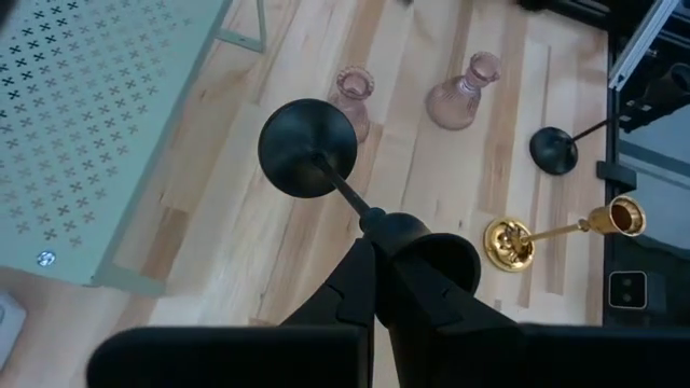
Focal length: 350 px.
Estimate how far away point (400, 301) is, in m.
0.079
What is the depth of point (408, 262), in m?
0.088
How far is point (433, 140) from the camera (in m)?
0.463
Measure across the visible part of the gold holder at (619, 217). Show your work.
Actual size ≈ 16.7 cm
Opposite edges: (485, 249), (644, 219)
Apparent size = sqrt((644 - 485)^2 + (249 - 219)^2) = 162 px
